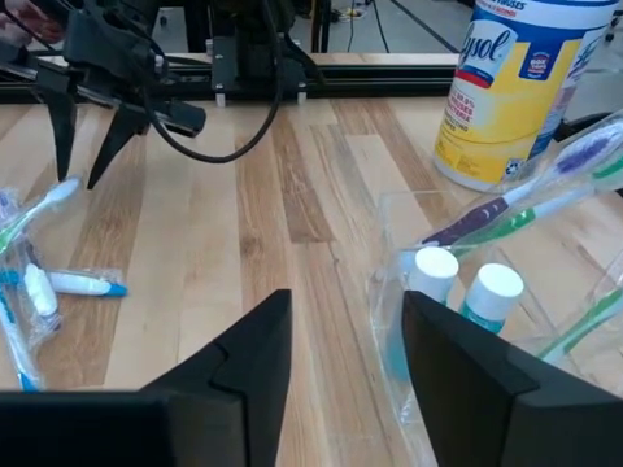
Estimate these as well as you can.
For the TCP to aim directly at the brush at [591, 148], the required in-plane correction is 5 inches to the right and 1 inch up.
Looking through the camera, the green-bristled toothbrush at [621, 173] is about 7 inches away.
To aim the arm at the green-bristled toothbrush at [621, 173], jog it 5 inches to the right and 1 inch up.
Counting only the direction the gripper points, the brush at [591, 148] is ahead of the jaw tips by 4 inches.
